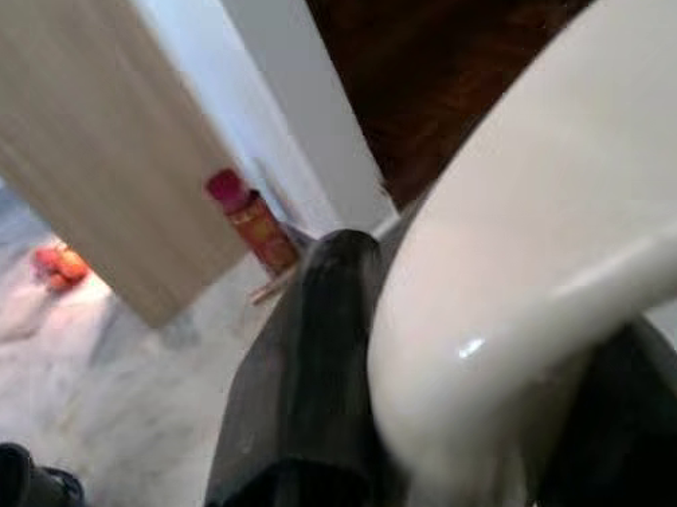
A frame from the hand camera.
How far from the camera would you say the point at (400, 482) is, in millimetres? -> 62
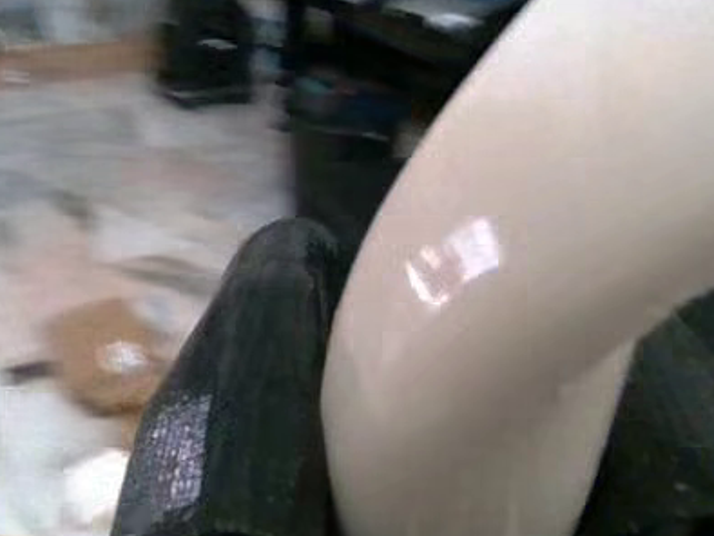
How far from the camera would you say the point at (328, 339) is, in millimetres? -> 66
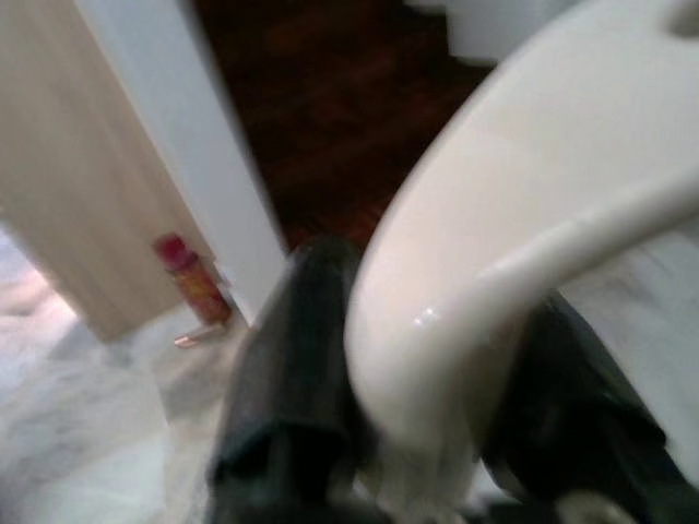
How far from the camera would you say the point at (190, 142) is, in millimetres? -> 861
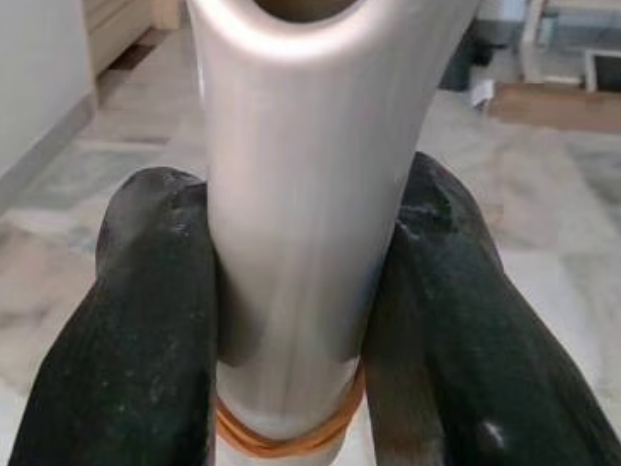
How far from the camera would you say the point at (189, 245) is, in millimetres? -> 77
